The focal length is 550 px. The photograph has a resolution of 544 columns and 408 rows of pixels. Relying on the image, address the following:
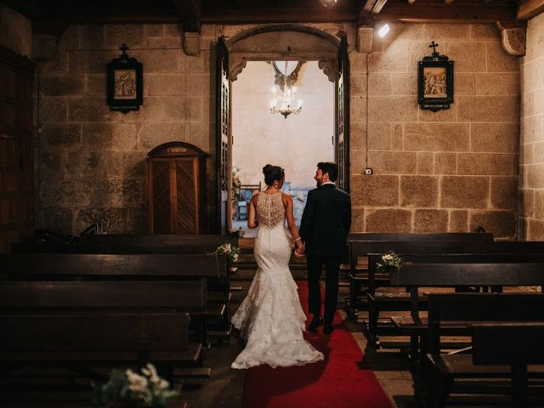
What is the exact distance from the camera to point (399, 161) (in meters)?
8.82

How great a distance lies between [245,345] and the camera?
508 cm

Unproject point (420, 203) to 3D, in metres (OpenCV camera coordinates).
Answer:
(2.39, -0.01, 8.82)

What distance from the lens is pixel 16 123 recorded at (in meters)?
8.22

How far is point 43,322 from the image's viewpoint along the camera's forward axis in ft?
8.65

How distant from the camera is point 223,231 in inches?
343

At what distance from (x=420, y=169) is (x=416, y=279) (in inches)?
190

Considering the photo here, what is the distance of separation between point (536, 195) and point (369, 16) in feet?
12.1

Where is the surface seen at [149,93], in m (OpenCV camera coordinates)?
(-1.98, -1.79, 8.84)

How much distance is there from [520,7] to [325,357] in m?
6.53

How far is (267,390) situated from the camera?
3.92 meters

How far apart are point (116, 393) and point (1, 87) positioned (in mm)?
7094

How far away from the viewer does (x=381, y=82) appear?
28.9ft

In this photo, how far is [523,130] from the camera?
8602mm

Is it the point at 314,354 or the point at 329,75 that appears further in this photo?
the point at 329,75

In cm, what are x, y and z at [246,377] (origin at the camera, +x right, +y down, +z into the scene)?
(-20, 133, 420)

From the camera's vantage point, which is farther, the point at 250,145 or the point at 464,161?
the point at 250,145

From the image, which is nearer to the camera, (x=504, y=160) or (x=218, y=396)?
(x=218, y=396)

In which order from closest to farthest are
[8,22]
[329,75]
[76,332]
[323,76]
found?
[76,332]
[8,22]
[329,75]
[323,76]

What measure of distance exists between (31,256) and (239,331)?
2112 millimetres

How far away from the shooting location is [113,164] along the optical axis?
29.1ft

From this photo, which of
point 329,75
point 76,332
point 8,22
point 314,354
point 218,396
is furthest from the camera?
point 329,75

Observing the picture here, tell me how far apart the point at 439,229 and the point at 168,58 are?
516cm
